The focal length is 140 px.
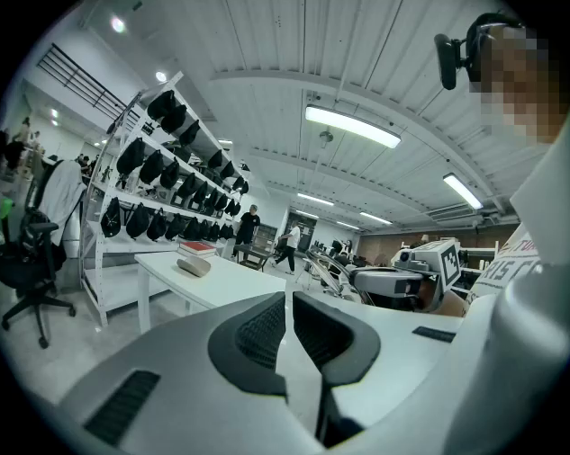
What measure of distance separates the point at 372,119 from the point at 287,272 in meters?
3.889

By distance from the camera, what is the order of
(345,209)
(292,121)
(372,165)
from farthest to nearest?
(345,209) → (372,165) → (292,121)

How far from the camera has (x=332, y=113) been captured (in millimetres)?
1181

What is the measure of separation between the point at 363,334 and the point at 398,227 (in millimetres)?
5545

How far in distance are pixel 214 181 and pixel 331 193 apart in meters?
3.512

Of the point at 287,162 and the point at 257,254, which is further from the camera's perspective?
the point at 287,162

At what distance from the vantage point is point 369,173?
2.505 m

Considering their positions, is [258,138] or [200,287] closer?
[200,287]

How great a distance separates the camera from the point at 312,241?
15.333 ft

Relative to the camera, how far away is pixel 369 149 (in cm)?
186.9

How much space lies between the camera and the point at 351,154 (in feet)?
7.154

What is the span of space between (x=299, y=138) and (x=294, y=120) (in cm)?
43.3

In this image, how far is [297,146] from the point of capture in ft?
8.174

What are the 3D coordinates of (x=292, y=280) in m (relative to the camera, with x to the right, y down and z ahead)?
(0.186, 1.376, 3.408)

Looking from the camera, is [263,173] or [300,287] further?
[263,173]

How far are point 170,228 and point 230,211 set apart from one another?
1095 millimetres

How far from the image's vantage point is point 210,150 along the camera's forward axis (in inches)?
57.73

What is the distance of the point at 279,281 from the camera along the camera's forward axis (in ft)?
3.208

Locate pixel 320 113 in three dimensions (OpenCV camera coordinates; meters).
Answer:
(0.392, -1.282, 1.236)

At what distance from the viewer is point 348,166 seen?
2594mm

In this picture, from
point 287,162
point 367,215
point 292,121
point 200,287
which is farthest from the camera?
point 367,215

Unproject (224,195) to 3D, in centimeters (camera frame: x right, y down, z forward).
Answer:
(-84.1, -44.6, 178.2)

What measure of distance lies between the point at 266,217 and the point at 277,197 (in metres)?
0.772
